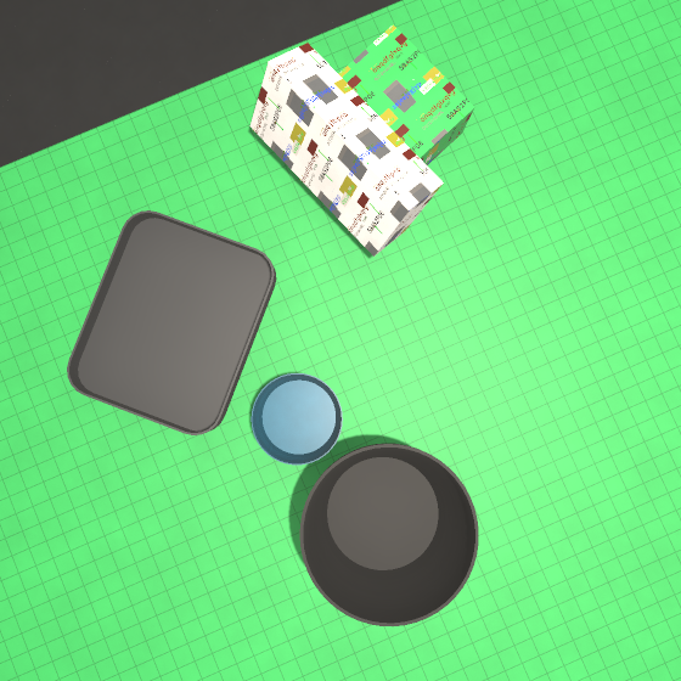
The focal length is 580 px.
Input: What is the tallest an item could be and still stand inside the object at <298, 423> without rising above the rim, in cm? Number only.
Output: 2.6
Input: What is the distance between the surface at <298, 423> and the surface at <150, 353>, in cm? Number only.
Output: 15.7
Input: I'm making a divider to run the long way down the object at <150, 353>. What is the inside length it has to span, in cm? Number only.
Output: 17.9
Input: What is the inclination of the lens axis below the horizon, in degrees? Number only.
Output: 86
